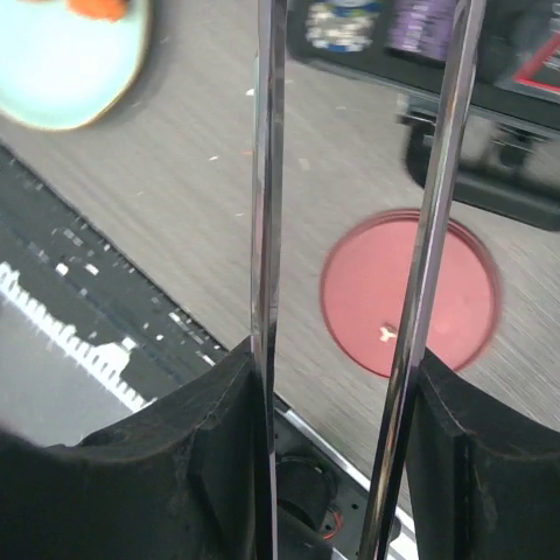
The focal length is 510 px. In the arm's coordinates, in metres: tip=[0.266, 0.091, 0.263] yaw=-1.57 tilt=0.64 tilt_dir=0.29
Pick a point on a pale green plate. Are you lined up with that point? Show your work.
Pale green plate: at (49, 63)
Spot straight below the gripper: (407, 226)
Offset right in the image ≈ -0.296 m
Offset up in the image ≈ 0.126 m
Image right, in the arm's axes = (cos(yaw), sin(yaw)) = (cos(-1.57), sin(-1.57)) = (0.001, -1.000)
Image up, in the arm's axes = (-sin(yaw), cos(yaw)) = (1.000, 0.001)
Move = offset right × image right + offset up × image up = -0.296 × (0.001, -1.000) + 0.126 × (1.000, 0.001) = (0.126, 0.296) m
Target = tip + move = (0.266, 0.091) + (0.126, 0.296) = (0.392, 0.387) m
Distance to move = √(0.126² + 0.296²) = 0.322 m
Lined up (within 0.02 m)? 0.322 ≥ 0.02, so no
